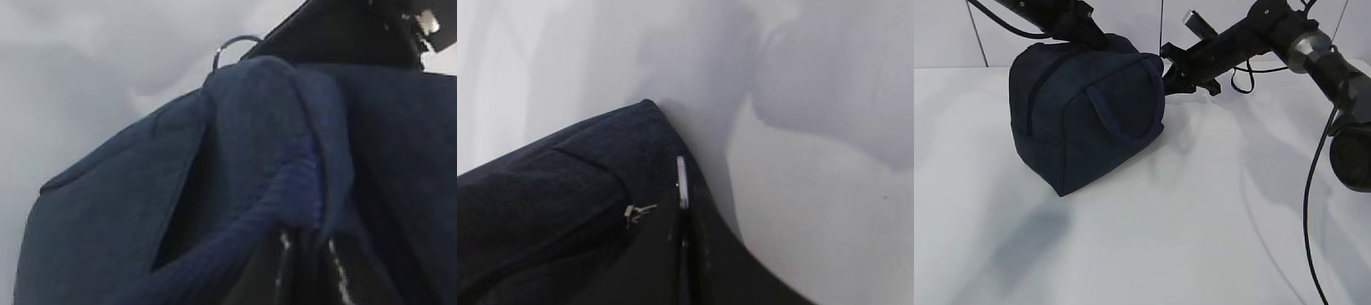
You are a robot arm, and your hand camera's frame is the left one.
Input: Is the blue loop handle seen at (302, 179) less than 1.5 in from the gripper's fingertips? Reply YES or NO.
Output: YES
